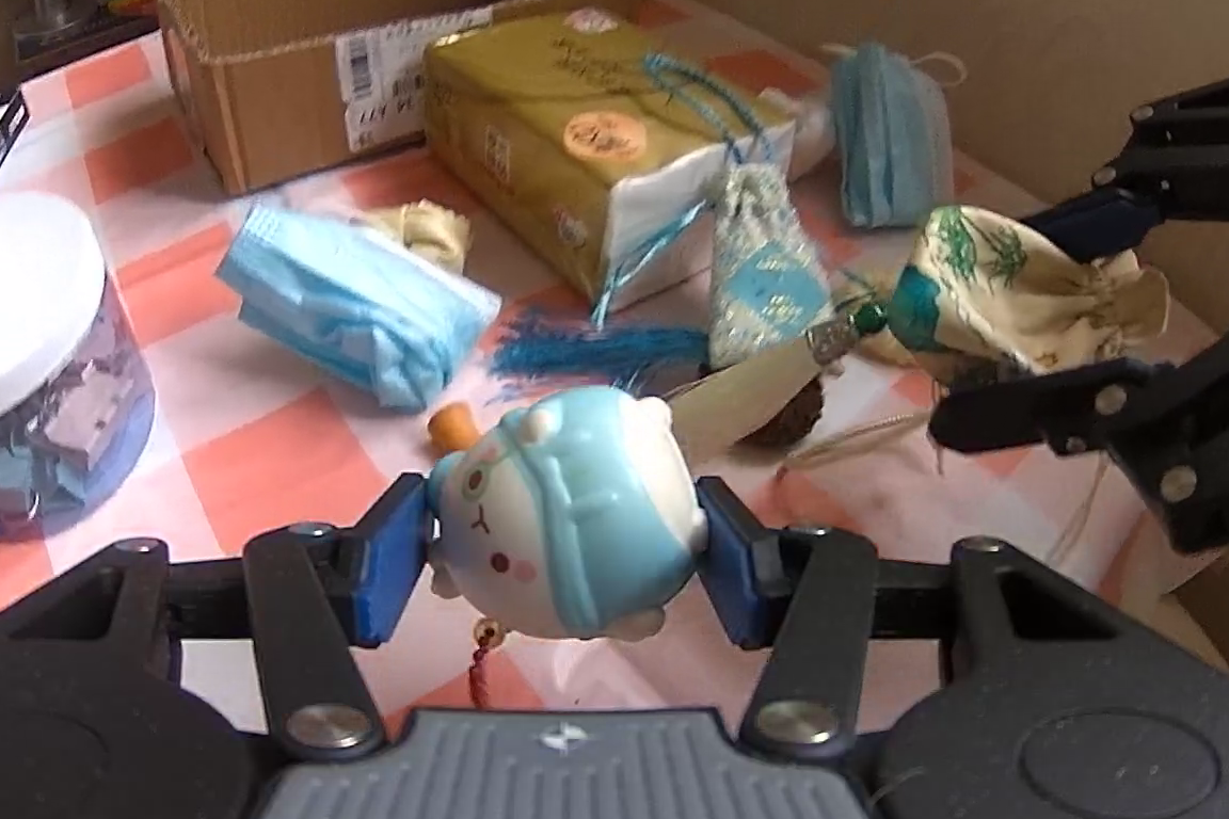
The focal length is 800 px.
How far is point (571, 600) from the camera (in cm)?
12.4
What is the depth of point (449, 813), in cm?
4.8
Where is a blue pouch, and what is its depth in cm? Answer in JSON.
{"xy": [760, 271], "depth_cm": 25.8}
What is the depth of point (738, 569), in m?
0.109
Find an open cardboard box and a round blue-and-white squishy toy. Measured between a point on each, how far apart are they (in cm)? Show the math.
Open cardboard box: pixel (360, 68), depth: about 32.6 cm
Round blue-and-white squishy toy: pixel (568, 527), depth: about 12.4 cm
Offset in the image plane: about 16.3 cm
Depth offset = 32.6 - 12.4 = 20.2 cm
Total distance = sqrt(offset in the image plane^2 + depth offset^2) = sqrt(16.3^2 + 20.2^2) = 26.0 cm
